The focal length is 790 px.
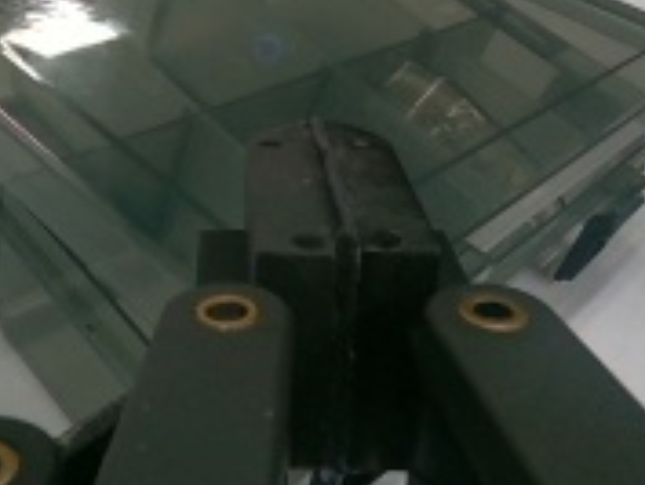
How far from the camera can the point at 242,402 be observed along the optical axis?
6.4 cm

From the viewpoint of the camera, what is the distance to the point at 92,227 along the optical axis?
4.91 inches

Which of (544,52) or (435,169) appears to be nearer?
(435,169)

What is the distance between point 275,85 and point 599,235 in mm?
104

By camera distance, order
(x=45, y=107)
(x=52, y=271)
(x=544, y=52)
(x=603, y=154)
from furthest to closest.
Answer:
1. (x=544, y=52)
2. (x=603, y=154)
3. (x=45, y=107)
4. (x=52, y=271)

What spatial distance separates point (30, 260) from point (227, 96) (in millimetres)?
66

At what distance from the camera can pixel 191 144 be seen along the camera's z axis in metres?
0.163

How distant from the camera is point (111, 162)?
147 millimetres

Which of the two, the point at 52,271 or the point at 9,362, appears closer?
the point at 52,271

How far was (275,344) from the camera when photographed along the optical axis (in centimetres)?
7.1

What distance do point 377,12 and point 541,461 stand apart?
19.4 cm

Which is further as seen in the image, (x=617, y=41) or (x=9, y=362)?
(x=617, y=41)

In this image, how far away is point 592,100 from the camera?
23.0 centimetres

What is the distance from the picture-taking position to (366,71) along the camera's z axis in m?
0.209

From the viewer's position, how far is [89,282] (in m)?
0.115

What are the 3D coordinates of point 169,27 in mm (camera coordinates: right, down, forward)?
(-39, -54, 192)

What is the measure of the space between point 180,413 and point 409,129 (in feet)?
0.475

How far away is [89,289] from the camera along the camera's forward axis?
0.115 metres

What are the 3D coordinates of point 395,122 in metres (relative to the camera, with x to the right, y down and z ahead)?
(0.017, -0.030, 0.198)

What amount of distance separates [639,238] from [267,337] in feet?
0.758

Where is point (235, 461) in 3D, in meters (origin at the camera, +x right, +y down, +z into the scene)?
(-0.006, 0.016, 0.058)

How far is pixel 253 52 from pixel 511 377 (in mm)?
145

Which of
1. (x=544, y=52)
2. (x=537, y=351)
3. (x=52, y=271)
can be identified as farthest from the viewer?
(x=544, y=52)
